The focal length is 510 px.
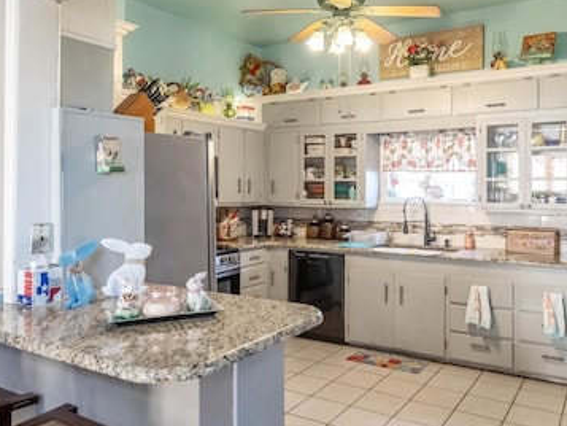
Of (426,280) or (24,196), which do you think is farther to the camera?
(426,280)

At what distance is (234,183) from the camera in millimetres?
5128

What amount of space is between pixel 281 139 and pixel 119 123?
328 centimetres

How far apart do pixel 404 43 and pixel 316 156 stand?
1.41 metres

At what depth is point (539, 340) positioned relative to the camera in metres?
3.69

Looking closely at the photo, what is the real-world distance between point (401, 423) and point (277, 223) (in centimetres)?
299

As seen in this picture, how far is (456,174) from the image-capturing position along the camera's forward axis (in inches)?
186

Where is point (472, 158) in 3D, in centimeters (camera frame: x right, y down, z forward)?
(176, -51, 459)

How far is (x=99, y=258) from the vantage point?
2152mm

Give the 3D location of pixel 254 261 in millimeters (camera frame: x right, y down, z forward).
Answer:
(-258, 448, 4801)

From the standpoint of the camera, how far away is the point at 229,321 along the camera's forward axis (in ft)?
5.16

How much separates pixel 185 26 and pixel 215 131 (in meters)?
1.08

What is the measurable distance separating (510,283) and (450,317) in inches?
21.7

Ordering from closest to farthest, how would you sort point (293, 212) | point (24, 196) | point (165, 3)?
point (24, 196)
point (165, 3)
point (293, 212)

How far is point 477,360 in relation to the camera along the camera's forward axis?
12.9 ft

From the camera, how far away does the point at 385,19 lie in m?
4.80

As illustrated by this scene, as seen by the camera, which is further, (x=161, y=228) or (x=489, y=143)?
(x=489, y=143)

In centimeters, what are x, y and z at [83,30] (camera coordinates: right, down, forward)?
(-86, -79, 221)

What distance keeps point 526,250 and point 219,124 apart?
2979 millimetres

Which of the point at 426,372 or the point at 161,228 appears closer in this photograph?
the point at 161,228

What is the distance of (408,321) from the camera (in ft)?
13.9

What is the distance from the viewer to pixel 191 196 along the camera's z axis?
3089mm

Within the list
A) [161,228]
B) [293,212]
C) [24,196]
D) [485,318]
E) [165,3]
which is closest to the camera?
[24,196]
